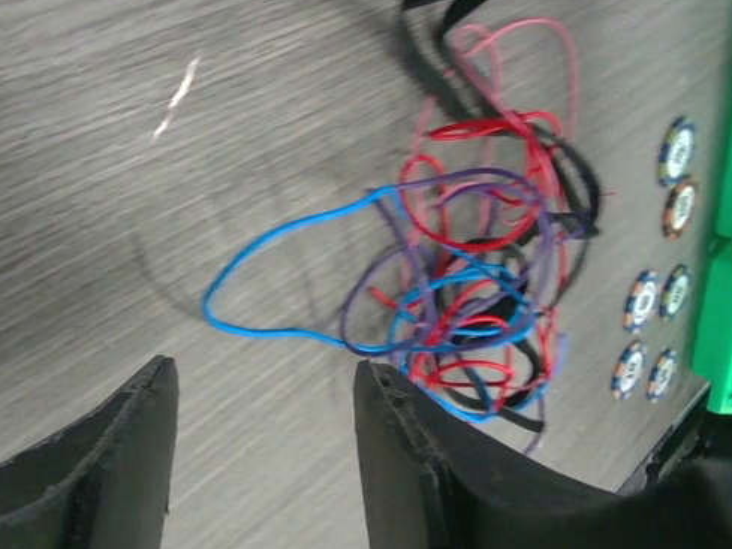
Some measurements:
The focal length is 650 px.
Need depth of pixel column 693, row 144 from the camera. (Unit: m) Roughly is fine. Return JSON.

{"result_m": 0.40}

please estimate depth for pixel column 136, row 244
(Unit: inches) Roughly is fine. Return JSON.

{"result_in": 6}

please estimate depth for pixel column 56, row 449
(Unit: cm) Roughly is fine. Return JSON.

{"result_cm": 9}

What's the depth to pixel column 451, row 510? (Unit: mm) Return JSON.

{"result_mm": 74}

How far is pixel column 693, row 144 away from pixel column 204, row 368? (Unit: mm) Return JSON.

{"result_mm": 337}

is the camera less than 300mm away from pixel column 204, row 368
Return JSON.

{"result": true}

